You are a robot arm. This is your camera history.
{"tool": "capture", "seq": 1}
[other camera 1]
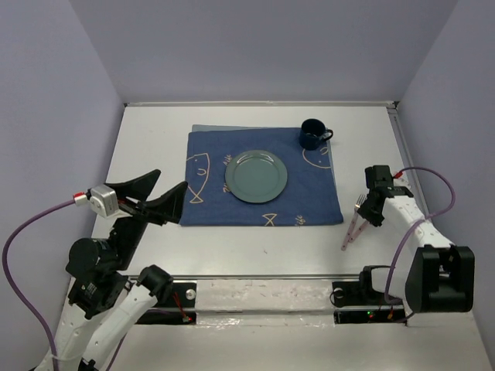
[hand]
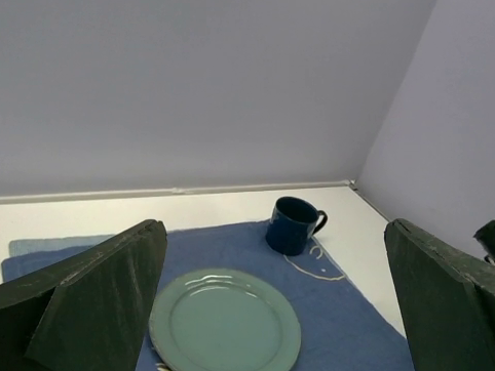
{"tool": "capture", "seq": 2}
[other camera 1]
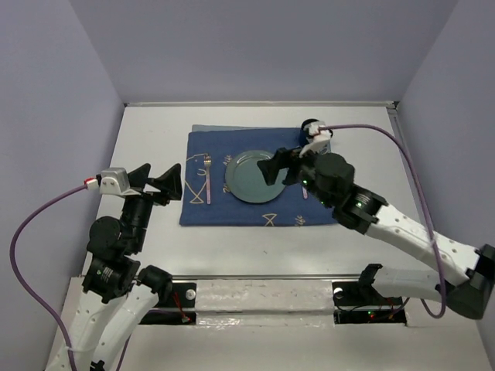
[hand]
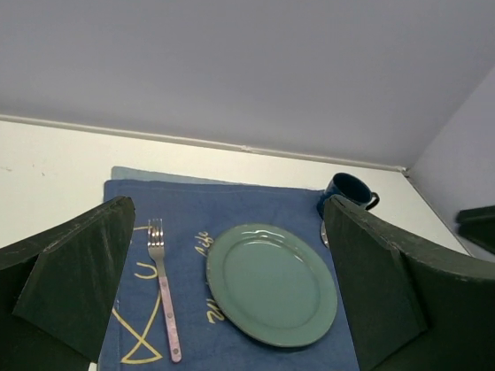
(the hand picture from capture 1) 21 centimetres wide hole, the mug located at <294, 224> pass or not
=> Yes.
